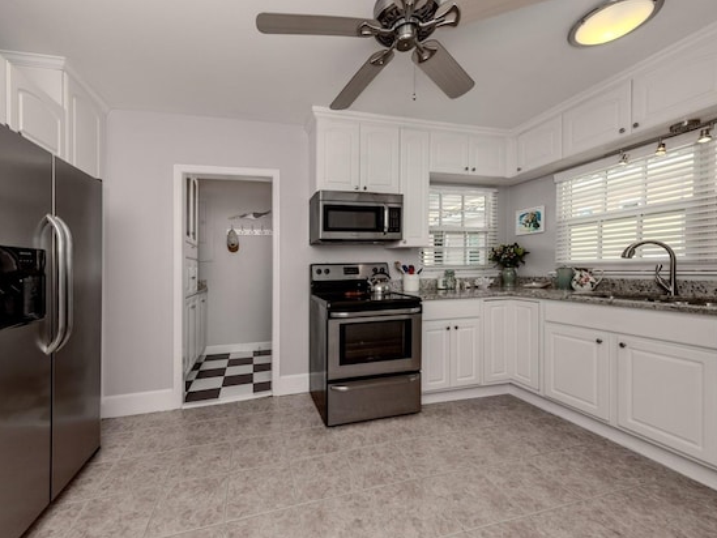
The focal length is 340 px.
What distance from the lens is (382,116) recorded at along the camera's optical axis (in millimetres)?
2911

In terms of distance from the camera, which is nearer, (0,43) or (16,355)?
(16,355)

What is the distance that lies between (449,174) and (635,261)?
1656 millimetres

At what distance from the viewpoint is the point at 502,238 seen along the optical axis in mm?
3735

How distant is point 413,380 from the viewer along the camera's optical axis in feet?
8.54

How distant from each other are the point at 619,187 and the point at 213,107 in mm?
3357

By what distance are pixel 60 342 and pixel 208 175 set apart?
1836 mm

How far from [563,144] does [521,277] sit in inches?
54.9

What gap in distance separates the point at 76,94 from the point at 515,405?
3993 mm

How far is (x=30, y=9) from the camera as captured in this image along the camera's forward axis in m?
1.78

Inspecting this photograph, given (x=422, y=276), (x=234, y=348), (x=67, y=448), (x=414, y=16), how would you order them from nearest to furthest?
(x=414, y=16) < (x=67, y=448) < (x=422, y=276) < (x=234, y=348)

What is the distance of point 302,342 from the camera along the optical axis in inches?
126

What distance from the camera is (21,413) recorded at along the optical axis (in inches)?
57.6

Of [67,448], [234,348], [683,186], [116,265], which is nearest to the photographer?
[67,448]

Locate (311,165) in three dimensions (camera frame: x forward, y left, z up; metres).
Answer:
(3.07, 0.41, 0.93)

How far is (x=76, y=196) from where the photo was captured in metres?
1.86

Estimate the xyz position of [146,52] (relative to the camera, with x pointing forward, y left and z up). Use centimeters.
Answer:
(211, 127, 131)

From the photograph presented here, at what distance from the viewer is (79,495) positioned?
5.90 ft

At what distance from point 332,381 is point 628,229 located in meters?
2.59

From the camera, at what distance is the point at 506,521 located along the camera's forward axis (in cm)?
151

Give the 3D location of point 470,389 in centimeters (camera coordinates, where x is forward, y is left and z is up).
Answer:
(296, -100, -107)

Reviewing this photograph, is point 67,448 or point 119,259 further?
point 119,259

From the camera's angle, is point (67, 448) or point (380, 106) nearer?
point (67, 448)
